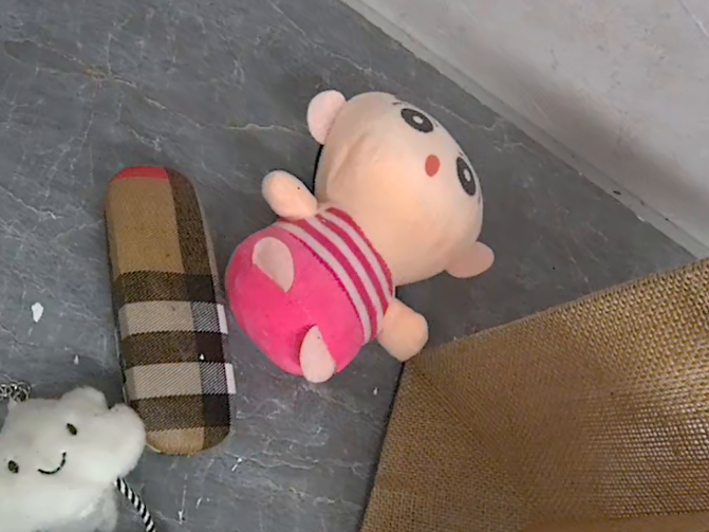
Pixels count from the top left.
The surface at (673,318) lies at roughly 30 centimetres from the camera.
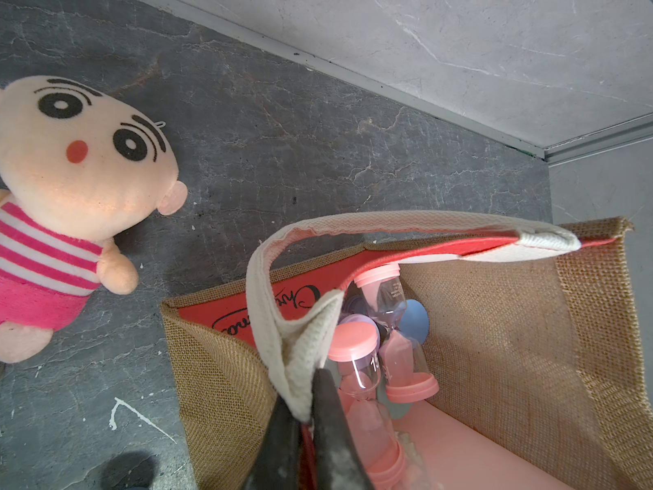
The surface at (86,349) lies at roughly 23 centimetres from the camera.
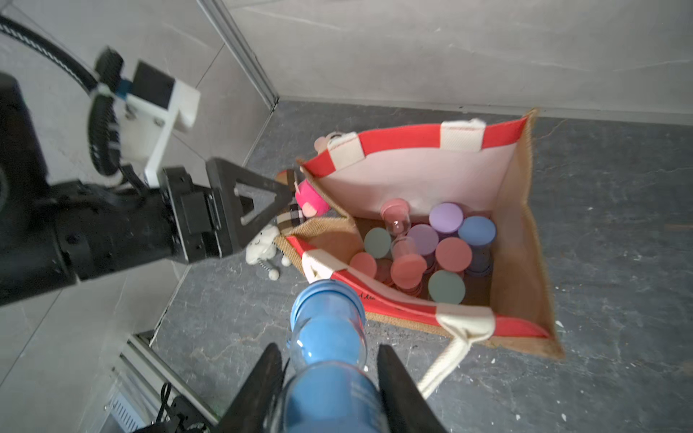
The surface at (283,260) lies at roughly 51 centimetres from the camera.
